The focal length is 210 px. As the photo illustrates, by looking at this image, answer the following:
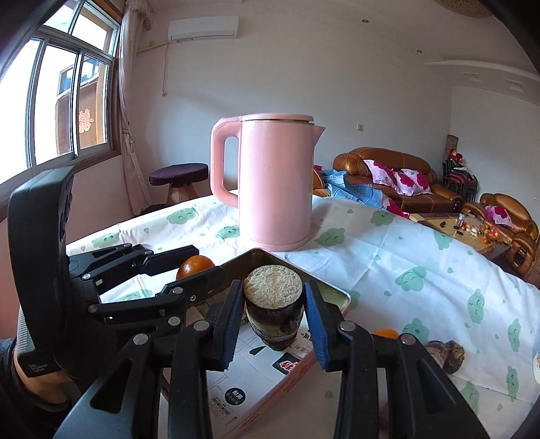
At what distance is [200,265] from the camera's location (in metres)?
0.163

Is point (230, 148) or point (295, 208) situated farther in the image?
point (230, 148)

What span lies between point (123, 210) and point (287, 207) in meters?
2.092

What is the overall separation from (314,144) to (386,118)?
3.116 meters

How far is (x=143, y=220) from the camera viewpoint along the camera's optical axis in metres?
0.386

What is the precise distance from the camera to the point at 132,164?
5.659 feet

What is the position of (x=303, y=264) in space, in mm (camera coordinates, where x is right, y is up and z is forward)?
(49, -51, 324)

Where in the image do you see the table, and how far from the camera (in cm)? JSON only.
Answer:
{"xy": [388, 256], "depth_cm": 32.5}

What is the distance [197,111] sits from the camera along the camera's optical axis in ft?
6.378

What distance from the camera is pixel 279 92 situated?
2.045 m

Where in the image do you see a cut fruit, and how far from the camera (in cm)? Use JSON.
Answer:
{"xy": [273, 305], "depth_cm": 10.3}

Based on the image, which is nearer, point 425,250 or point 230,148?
point 425,250

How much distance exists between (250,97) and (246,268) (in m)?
2.363

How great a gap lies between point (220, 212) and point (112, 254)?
327mm

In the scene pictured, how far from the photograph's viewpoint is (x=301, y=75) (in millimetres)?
1979

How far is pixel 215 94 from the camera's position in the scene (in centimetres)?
189.5

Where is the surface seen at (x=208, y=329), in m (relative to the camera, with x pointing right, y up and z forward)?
(-0.026, -0.039, 0.075)

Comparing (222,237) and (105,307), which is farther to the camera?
(222,237)

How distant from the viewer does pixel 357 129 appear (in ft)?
8.013
